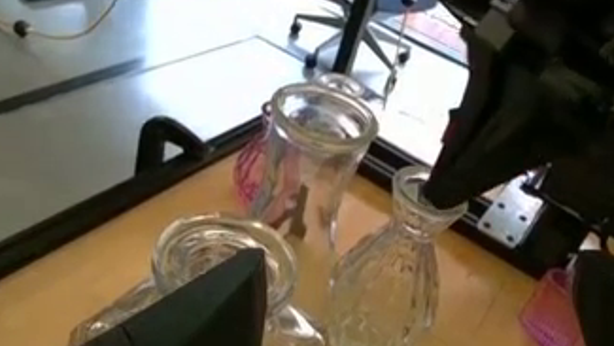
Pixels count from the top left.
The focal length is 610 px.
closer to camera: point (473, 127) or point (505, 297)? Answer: point (473, 127)
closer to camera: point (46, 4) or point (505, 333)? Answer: point (505, 333)
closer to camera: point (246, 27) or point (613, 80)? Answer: point (613, 80)
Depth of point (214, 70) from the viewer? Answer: 2.559 metres
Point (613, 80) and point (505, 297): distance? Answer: 0.438 metres
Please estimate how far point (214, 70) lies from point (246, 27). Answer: 0.513 metres
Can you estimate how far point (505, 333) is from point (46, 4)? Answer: 2.571 metres
